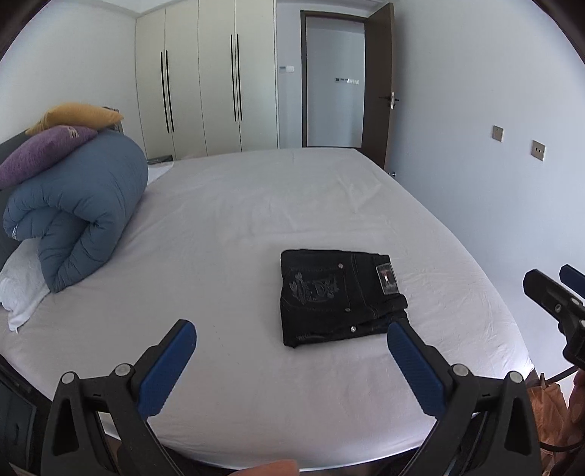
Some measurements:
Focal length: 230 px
The spot at column 174, row 193 is more remote from the camera than the spot at column 446, row 313 by 0.661 m.
The spot at column 288, row 98 is more remote from the camera than the spot at column 140, row 328 by 1.920 m.
The spot at column 271, row 110 is more remote from the camera than the spot at column 487, row 251 by 1.163 m.
